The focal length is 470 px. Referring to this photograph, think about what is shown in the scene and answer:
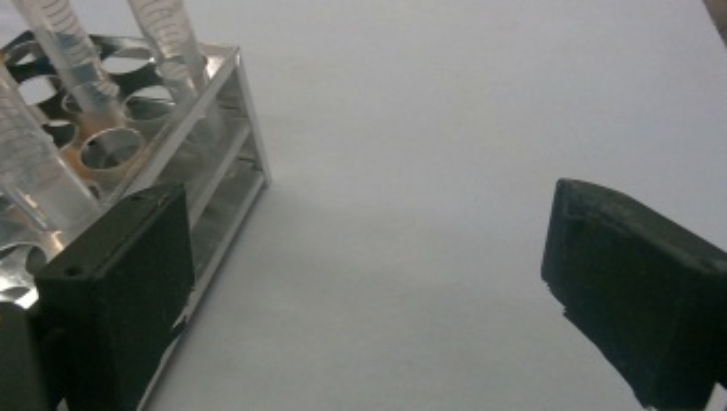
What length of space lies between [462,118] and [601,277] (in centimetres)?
18.1

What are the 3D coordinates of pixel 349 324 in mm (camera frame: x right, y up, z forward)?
(-5, -45, 177)

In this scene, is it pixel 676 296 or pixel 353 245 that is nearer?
pixel 676 296

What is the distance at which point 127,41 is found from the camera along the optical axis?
177 mm

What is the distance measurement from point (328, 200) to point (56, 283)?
0.160 meters

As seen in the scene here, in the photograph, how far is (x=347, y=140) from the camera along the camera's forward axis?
0.247 m

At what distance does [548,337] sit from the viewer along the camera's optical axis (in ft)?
0.565

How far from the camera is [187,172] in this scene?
17.0 cm

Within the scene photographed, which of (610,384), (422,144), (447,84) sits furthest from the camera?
(447,84)

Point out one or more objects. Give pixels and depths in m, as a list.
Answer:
- metal rack [148,157]: 0.135 m
- tubes [11,138]: 0.097 m

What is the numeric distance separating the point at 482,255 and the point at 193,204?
0.117m

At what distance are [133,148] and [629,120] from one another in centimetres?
23.7

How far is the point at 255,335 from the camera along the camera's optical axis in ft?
0.574

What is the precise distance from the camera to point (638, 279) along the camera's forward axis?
0.077 meters

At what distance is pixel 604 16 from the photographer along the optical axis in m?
0.320

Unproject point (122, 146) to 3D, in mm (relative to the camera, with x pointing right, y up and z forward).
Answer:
(-74, 18, 139)

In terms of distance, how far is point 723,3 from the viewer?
164.8 centimetres

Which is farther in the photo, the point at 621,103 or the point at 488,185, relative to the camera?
the point at 621,103
